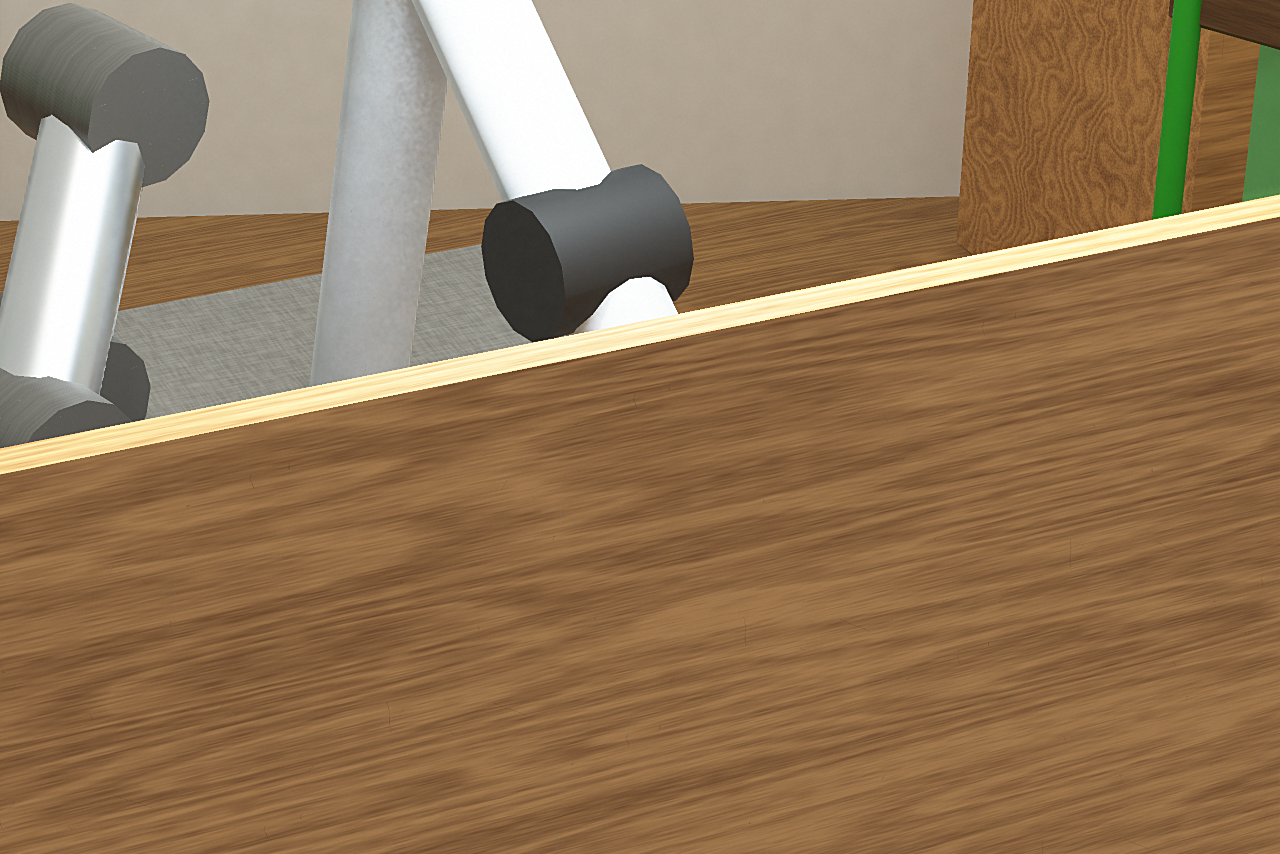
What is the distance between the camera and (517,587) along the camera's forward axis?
4.672 ft

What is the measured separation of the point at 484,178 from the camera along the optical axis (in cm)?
444.2

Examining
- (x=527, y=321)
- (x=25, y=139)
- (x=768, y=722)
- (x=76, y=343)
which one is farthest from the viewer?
(x=25, y=139)

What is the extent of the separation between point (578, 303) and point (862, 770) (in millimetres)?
381

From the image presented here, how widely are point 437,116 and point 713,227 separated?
2.405 metres

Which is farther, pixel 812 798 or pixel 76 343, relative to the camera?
pixel 76 343

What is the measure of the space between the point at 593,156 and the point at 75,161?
345 millimetres

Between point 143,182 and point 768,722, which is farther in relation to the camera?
point 143,182

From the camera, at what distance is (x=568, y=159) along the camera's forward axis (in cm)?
186.3

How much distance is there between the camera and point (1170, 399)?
5.063 ft

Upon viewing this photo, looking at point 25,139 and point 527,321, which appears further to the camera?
point 25,139

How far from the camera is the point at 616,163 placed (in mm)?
4452

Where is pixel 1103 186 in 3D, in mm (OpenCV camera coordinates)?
(556, -289, 4039)

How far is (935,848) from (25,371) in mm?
663

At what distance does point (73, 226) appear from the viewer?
200.4cm

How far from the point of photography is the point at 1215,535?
1.595 metres

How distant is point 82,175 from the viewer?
2.016 metres

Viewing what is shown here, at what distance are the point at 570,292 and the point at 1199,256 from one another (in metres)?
0.427

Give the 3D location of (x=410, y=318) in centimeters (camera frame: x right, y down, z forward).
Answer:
(-14.5, -6.9, 212.5)

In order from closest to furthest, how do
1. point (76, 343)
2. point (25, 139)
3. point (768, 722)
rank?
point (768, 722) < point (76, 343) < point (25, 139)

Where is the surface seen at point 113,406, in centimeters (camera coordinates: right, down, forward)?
(-30.7, -1.2, 196.0)

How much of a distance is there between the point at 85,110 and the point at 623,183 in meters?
0.360

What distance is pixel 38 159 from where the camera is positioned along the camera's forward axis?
6.671ft
